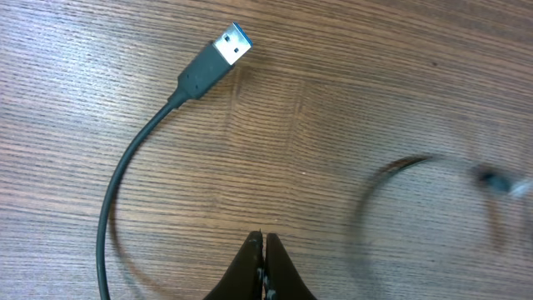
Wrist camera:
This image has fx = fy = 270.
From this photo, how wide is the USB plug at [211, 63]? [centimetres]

1.5 centimetres

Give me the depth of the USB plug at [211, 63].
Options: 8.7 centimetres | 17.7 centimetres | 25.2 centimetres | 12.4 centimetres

12.4 centimetres

